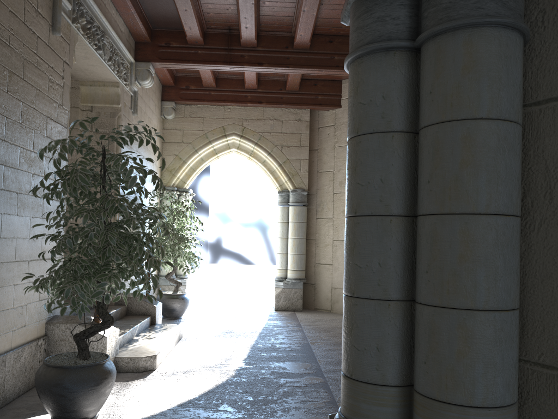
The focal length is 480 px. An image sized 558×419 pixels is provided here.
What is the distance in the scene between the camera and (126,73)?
4.97 m

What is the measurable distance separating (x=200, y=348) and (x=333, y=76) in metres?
4.31

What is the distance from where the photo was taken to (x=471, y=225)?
3.84ft

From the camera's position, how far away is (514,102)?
120 centimetres

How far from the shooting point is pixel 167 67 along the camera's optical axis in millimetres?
5505

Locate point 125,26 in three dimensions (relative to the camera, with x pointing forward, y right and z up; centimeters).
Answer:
(496, -158, 211)

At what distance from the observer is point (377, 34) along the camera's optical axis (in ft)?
4.43

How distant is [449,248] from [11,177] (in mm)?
2560

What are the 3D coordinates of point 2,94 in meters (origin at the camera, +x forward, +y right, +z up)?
(2.67, -1.53, 0.76)

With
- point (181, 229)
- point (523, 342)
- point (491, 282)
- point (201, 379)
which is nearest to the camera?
point (491, 282)

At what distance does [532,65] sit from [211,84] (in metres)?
5.88

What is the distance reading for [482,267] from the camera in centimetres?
116

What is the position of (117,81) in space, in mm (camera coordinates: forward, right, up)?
(4792, -1604, 1497)

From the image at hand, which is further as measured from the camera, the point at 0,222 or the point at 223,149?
the point at 223,149

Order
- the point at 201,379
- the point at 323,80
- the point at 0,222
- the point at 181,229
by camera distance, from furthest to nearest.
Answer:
the point at 323,80 > the point at 181,229 > the point at 201,379 > the point at 0,222

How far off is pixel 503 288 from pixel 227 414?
1.98 metres

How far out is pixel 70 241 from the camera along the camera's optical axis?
2.42 m

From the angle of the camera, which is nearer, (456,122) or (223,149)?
(456,122)

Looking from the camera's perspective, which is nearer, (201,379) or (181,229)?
(201,379)

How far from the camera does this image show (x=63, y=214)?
2725 mm

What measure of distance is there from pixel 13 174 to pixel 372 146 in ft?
7.63

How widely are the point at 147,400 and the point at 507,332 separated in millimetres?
2344

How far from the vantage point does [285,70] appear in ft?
18.0
